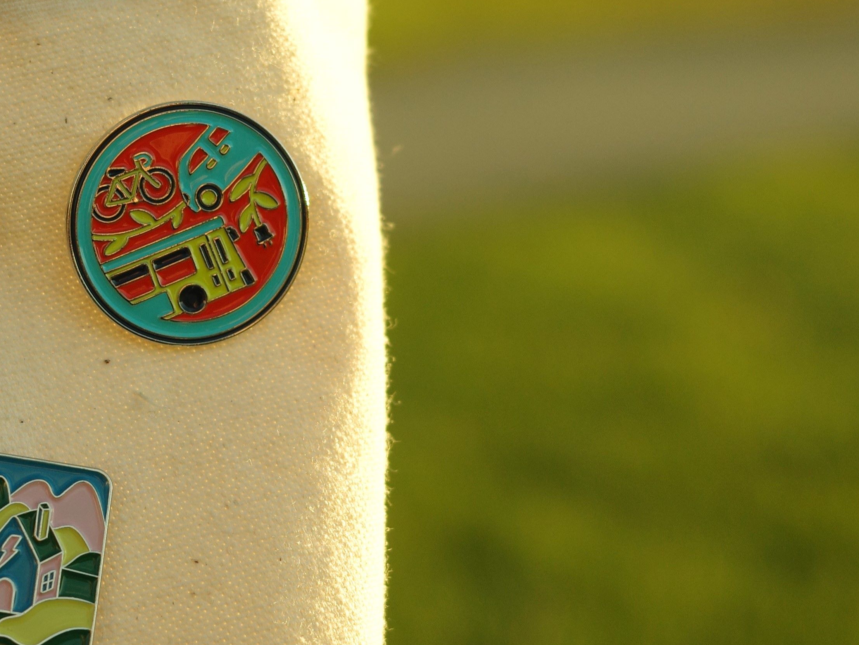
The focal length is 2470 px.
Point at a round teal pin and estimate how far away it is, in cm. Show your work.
Position in the image: (188, 223)
Endpoints: (127, 328), (248, 118)
Size in the image = sqrt((248 - 127)^2 + (328 - 118)^2) = 242 px
Actual size: about 3.1 cm
Distance = focal length * actual size / size in the image = 2470 * 3.1 / 242 = 31.6 cm
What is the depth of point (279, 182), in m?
0.317
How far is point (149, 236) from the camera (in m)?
0.315
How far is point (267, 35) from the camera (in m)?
0.317
